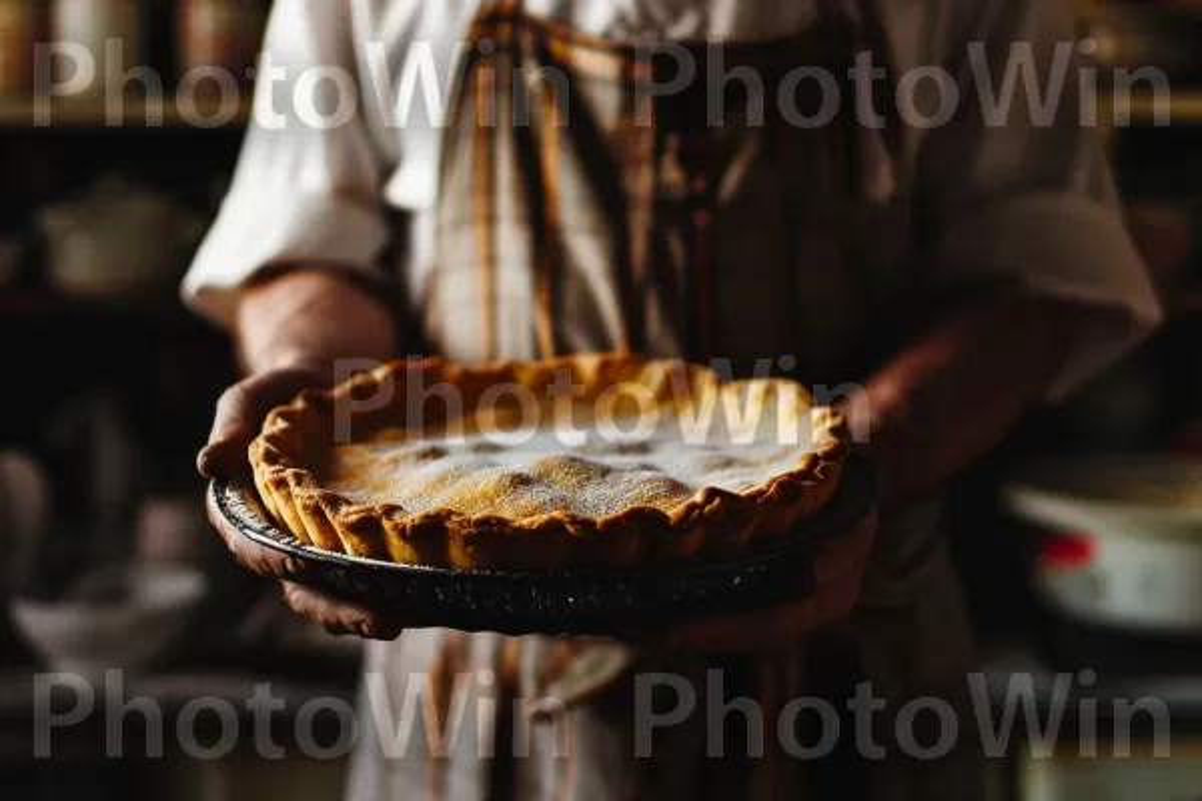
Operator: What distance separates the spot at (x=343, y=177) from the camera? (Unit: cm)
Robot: Around 123.0 centimetres.
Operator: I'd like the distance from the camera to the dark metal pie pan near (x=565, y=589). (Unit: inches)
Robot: Around 34.4 inches.
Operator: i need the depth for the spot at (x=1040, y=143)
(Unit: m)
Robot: Around 1.220 metres.
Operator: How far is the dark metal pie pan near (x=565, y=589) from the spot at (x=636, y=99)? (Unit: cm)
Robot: Around 38.2 centimetres.
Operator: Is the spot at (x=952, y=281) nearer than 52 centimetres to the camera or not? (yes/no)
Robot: No.
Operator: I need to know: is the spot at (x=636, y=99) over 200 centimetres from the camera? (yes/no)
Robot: No.
